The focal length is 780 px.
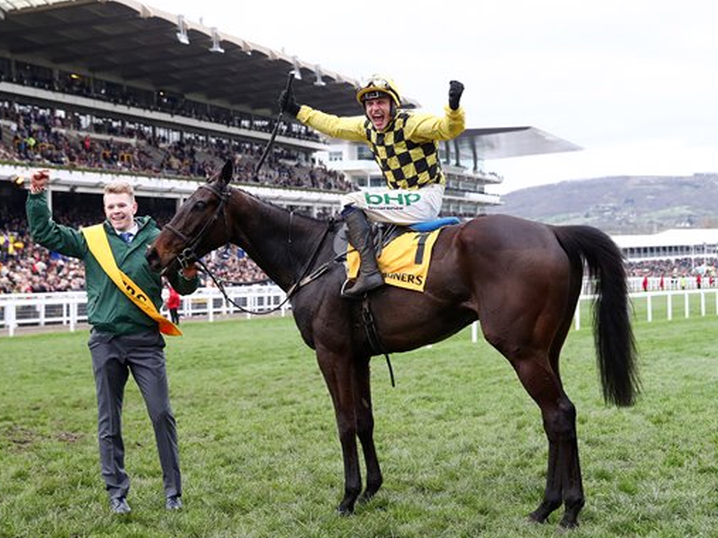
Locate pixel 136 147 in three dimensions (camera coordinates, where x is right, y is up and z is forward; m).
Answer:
(-9.98, 5.43, 35.00)

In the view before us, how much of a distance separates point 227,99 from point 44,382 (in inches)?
1327

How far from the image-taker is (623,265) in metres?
4.26

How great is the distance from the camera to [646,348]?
11.4m

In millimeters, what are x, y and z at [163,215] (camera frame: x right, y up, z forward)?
(-8964, 2437, 35791)

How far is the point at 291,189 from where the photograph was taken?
39165mm

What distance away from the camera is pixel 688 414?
20.9 feet

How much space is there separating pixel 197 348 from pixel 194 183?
70.9 ft

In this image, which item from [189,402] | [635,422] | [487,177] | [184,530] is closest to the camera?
[184,530]

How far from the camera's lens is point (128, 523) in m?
4.05

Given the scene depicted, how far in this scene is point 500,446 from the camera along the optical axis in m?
5.58

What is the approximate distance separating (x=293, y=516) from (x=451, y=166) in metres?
64.0

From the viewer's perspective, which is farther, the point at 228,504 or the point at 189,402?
the point at 189,402

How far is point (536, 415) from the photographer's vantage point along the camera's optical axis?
6574mm

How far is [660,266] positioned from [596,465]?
6681 centimetres

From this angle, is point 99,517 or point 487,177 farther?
point 487,177

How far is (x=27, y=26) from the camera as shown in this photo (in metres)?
28.3

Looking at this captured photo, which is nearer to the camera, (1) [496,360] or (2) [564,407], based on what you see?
(2) [564,407]

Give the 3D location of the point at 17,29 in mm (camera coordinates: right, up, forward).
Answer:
(-12582, 8851, 28665)

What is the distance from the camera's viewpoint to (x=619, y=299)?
14.1 feet

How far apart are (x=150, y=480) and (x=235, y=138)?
38.8 m

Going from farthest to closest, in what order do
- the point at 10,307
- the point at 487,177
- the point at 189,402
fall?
the point at 487,177 > the point at 10,307 > the point at 189,402

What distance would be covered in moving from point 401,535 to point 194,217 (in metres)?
2.06
